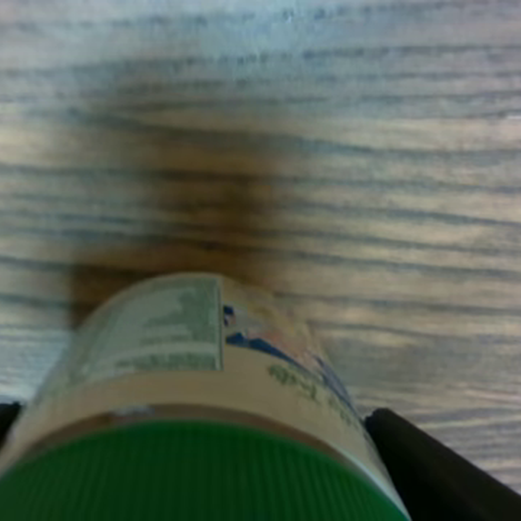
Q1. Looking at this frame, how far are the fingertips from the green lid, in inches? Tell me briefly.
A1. My estimate: 1.4 in.

